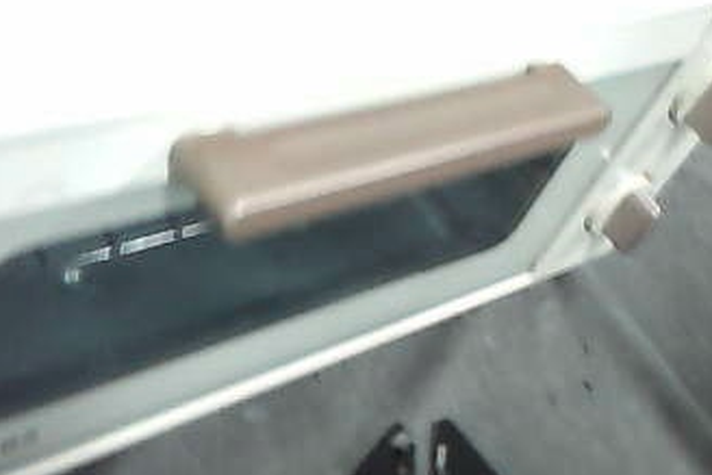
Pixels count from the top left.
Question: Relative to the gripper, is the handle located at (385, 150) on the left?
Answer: yes

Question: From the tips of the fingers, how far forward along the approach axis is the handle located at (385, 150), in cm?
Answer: Still 13.3 centimeters.

